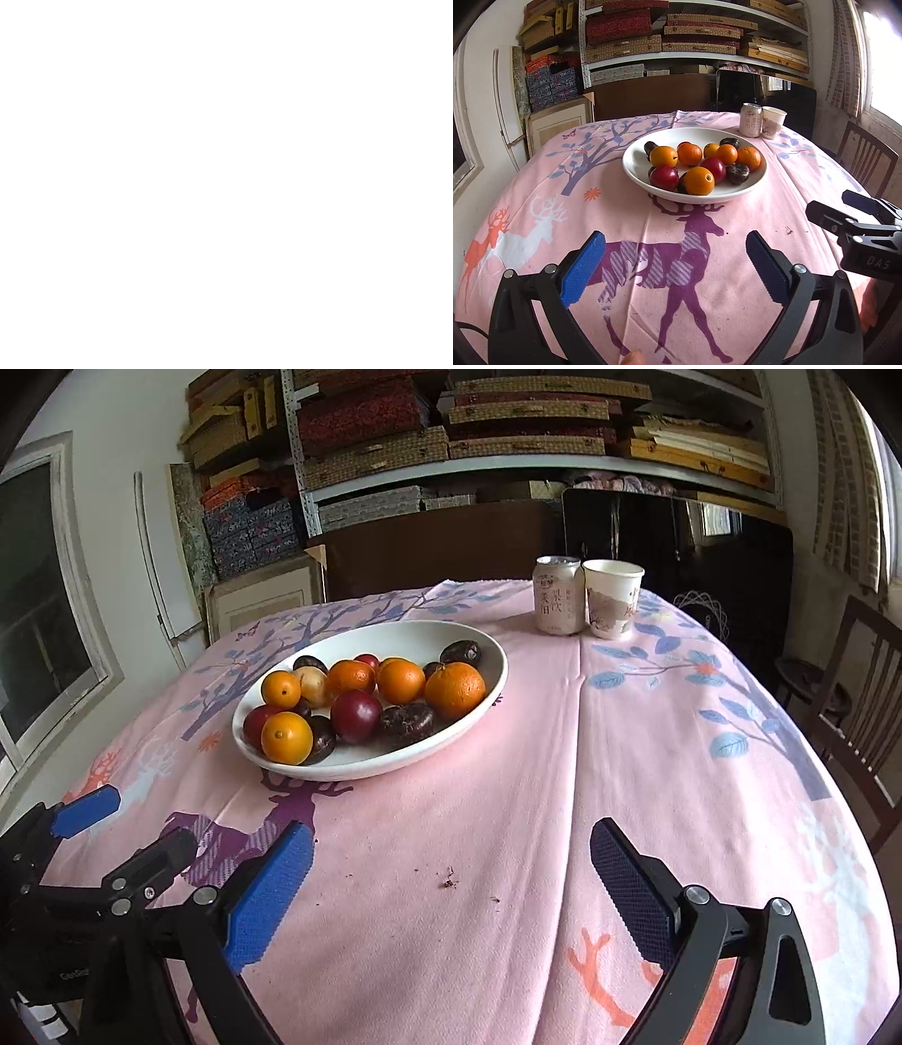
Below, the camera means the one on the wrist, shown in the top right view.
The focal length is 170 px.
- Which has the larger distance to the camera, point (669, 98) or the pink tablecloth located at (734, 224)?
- point (669, 98)
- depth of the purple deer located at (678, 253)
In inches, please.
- 7.1 in
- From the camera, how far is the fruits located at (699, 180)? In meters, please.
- 0.195 m
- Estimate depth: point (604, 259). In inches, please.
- 6.8 in
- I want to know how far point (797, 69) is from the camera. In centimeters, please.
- 90.7 cm
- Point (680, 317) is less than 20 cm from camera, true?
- yes
